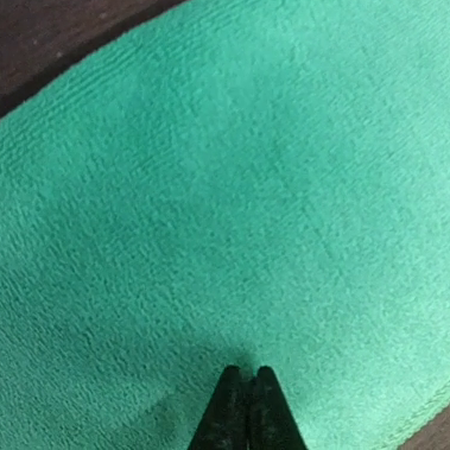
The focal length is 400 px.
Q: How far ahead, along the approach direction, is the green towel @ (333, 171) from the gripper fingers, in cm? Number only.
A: 2.8
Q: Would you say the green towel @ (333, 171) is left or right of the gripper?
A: right
